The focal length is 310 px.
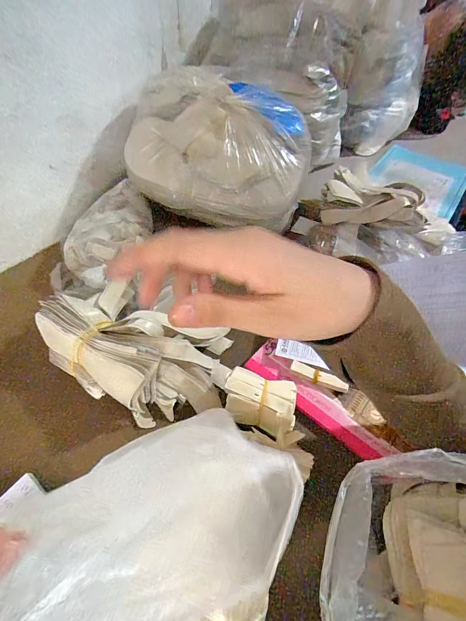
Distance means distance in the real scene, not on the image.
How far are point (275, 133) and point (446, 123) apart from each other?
2.784 ft

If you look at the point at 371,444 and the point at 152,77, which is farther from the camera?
the point at 152,77

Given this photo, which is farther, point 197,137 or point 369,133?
point 369,133

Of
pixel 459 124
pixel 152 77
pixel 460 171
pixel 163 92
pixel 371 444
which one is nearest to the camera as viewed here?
pixel 371 444

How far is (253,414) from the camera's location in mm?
338

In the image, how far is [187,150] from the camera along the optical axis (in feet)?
1.535

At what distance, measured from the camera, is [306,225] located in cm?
60.9

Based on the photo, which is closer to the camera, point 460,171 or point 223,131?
point 223,131

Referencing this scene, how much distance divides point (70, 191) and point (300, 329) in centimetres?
55.1

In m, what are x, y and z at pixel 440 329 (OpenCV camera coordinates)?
(0.287, 0.026, 0.427)

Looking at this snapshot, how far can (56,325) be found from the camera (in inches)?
13.98

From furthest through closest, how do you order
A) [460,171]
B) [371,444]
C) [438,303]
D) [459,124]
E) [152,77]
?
[459,124], [460,171], [152,77], [438,303], [371,444]

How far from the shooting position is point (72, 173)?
0.542m

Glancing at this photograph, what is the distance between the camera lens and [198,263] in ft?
0.529

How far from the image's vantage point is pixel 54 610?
0.401 ft

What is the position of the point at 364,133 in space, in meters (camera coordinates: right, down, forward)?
(0.329, -0.441, 0.770)

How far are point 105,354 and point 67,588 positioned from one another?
219 millimetres

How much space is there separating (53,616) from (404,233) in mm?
558

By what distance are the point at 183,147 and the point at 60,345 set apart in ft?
1.089

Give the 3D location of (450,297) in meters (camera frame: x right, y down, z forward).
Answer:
(0.295, -0.017, 0.419)

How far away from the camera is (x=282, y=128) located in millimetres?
465

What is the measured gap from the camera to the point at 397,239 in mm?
483

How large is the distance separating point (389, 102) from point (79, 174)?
0.720m
